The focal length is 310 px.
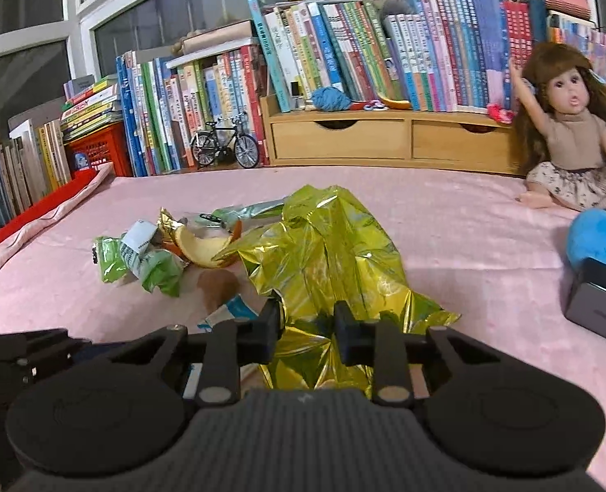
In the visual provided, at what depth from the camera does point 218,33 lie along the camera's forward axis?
491 millimetres

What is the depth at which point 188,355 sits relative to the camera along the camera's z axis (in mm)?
82

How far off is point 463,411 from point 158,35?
1105 millimetres

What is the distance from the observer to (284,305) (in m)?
0.138

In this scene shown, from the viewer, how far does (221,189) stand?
0.484 m

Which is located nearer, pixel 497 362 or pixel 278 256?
pixel 497 362

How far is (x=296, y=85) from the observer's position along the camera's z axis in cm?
52.1

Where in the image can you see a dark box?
[601, 300]

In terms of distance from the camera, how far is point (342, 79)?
1.674 ft

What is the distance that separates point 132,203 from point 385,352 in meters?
0.538

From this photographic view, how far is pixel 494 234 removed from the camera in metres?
0.283

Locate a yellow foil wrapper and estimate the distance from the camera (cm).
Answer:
(330, 251), 16.7 cm

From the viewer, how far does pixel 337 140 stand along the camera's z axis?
511mm

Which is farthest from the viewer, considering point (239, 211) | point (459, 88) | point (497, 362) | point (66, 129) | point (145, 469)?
point (66, 129)

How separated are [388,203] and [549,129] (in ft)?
0.903

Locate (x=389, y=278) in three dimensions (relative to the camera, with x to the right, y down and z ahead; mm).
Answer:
(48, 19, 166)

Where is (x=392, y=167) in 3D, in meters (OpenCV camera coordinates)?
(0.151, -0.132, 0.489)

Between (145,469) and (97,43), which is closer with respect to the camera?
(145,469)

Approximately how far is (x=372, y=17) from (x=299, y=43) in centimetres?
14.7
